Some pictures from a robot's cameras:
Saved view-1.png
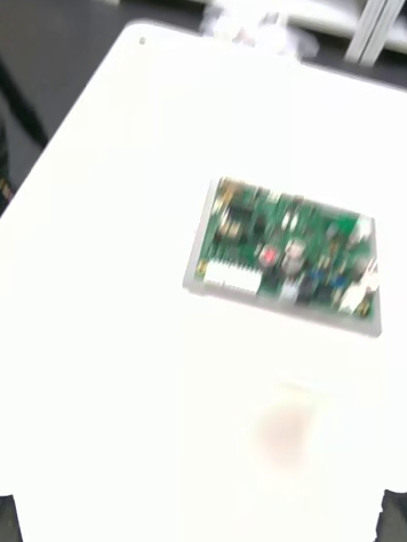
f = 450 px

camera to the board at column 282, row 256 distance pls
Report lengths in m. 0.454 m.
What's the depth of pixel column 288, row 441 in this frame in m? About 0.483 m.
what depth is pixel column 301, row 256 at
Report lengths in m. Depth: 0.455 m.
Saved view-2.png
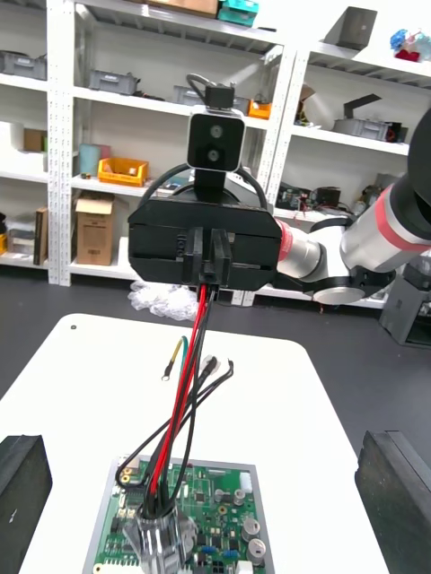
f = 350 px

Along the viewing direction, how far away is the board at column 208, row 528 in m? Around 0.400 m.
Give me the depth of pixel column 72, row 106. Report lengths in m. It's 2.324 m away.
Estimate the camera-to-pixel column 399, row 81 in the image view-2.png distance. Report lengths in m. 2.813 m.
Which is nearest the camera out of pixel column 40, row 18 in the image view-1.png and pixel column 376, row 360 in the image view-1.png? Pixel column 376, row 360 in the image view-1.png, I think.
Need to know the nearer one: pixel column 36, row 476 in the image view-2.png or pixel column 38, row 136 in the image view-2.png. It looks like pixel column 36, row 476 in the image view-2.png is nearer.
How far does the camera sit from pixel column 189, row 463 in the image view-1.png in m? It's 0.452 m away.
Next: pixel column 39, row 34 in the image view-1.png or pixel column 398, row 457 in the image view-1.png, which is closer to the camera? Pixel column 398, row 457 in the image view-1.png is closest.
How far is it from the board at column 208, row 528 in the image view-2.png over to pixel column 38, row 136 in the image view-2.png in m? About 2.988 m.
